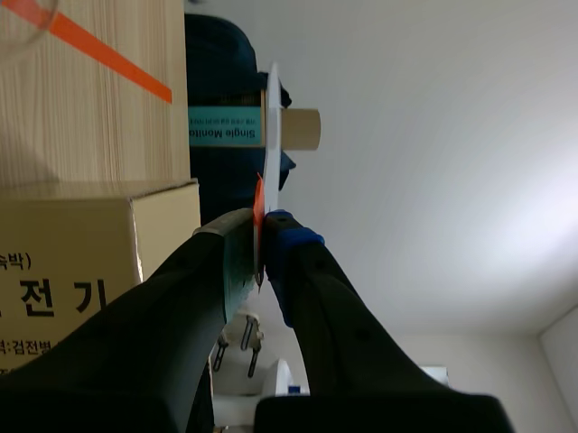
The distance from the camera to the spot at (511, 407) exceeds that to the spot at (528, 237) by 72 centimetres.
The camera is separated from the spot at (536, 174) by 128 centimetres.
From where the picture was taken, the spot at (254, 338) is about 236 centimetres away.
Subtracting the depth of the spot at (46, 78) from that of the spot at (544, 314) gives 193 centimetres.
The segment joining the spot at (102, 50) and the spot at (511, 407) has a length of 291 centimetres.
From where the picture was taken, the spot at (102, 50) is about 32 centimetres away.
